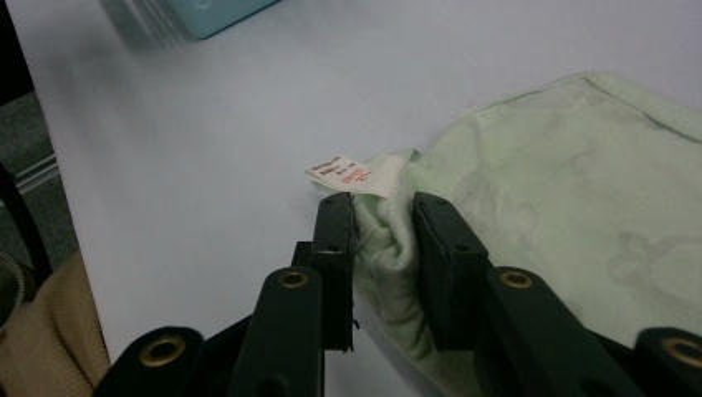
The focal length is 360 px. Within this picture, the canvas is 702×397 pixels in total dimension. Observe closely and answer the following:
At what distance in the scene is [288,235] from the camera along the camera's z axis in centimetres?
13.8

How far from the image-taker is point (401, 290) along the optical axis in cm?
8.5

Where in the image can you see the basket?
(221, 14)

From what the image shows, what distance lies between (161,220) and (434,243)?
0.123 m

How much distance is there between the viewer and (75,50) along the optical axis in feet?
0.735

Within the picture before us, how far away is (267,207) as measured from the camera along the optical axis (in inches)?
5.74

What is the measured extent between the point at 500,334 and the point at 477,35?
0.162 meters

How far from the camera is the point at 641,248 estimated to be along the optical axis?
4.57 inches

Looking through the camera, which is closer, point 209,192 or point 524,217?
point 524,217

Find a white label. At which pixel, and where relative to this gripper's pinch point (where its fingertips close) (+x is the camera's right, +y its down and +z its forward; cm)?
(351, 176), offset (-0.8, -1.3, -0.7)

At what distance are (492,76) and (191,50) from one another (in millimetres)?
165

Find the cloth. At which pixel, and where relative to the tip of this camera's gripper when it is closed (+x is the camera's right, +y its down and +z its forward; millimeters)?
(572,191), offset (55, -9, -10)

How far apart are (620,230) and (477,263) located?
0.082 m

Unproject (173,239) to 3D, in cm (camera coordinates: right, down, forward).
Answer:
(-7.2, 1.7, 14.6)

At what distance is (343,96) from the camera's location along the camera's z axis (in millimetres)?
170

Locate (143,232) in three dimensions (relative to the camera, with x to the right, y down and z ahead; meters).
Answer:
(-0.086, 0.014, 0.149)

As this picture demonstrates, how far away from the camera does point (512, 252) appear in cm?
9.6

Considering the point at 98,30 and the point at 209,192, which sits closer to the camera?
the point at 209,192

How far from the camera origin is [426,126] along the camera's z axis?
154mm

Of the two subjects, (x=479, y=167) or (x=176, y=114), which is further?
(x=176, y=114)
